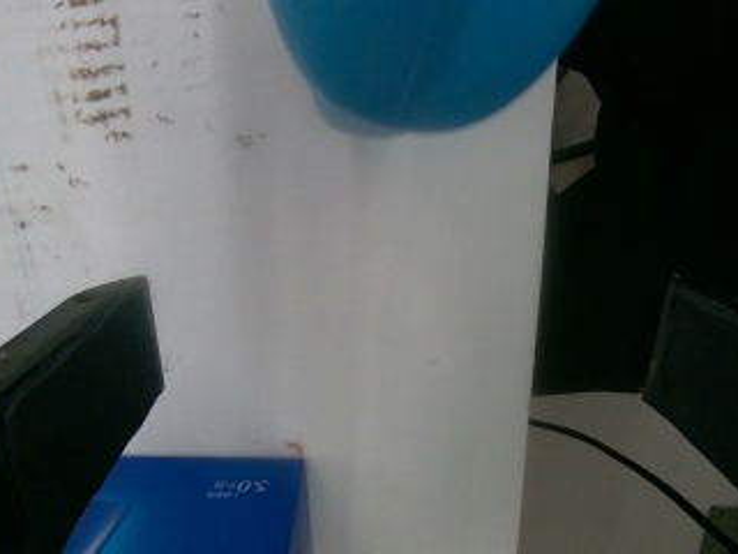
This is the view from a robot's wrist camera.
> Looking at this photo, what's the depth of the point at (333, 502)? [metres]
0.326 m
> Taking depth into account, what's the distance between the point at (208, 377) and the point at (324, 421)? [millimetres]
76 mm
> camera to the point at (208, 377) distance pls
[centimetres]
30.1 cm
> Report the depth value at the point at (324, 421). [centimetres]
31.0 cm
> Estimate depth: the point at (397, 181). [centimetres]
27.3 cm
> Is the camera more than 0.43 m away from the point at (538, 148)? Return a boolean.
False
